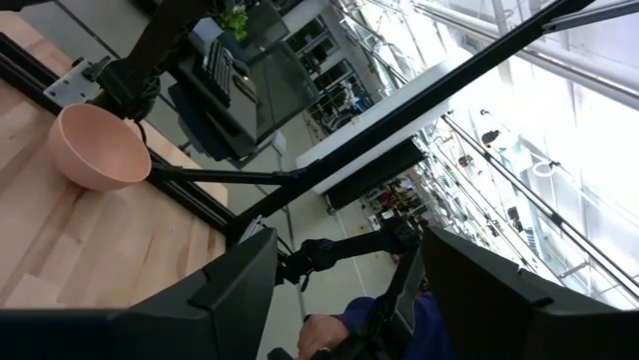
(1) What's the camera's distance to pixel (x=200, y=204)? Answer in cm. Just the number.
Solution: 73.9
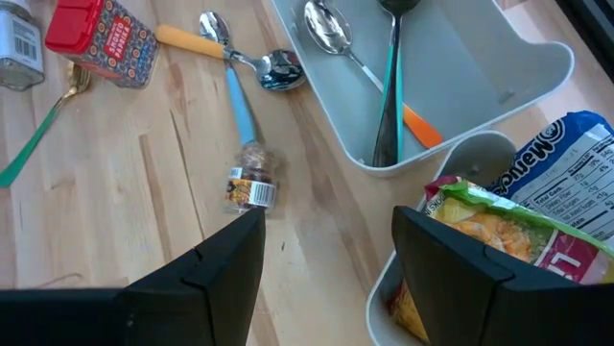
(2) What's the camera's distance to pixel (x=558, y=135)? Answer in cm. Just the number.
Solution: 15.8
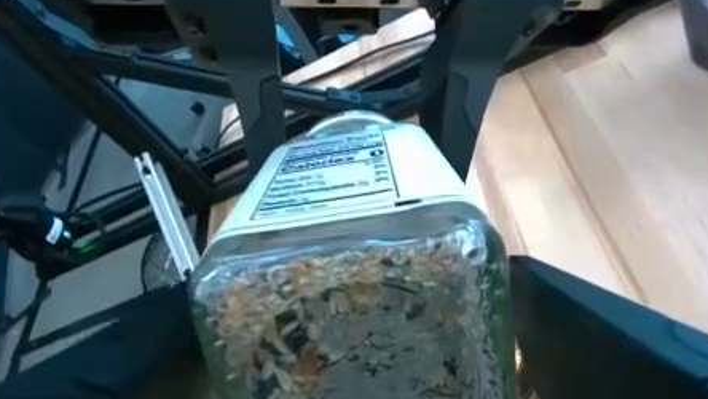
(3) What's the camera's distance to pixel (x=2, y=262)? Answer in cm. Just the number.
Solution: 246.8
